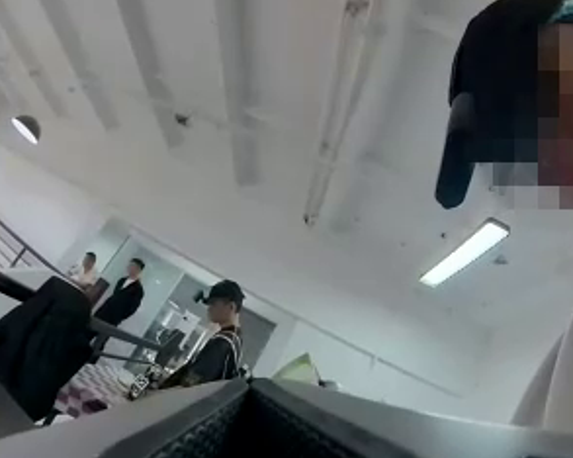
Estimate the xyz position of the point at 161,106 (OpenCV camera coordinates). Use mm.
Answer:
(-1661, -1675, 3626)

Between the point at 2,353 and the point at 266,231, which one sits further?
the point at 266,231

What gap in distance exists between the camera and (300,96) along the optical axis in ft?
9.008

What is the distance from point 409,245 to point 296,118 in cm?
204.1

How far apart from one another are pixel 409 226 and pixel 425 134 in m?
1.247

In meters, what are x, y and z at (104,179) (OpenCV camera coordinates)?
(-3.016, -0.858, 4.371)

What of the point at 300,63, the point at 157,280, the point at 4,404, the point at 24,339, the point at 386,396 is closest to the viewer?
the point at 4,404

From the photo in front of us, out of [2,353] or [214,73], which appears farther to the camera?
[214,73]

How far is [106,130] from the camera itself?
14.692 feet

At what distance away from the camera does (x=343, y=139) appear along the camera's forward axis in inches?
104.49

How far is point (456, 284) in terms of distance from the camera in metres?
3.607

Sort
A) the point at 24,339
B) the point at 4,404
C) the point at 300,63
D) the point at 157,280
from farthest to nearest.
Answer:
the point at 157,280
the point at 300,63
the point at 24,339
the point at 4,404

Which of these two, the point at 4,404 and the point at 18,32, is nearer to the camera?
the point at 4,404

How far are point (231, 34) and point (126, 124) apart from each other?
2963mm

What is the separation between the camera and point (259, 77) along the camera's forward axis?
274.7 cm

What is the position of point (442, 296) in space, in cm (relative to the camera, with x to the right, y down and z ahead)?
(221.4, 93.4, 392.8)

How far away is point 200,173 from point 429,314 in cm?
392.1

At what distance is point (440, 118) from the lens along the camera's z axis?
219.4cm

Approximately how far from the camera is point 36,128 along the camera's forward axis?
315.5 cm

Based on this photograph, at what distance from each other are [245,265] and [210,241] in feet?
2.015

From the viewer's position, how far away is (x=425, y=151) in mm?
2509

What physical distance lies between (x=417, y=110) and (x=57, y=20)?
4400mm

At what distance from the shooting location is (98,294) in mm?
3505
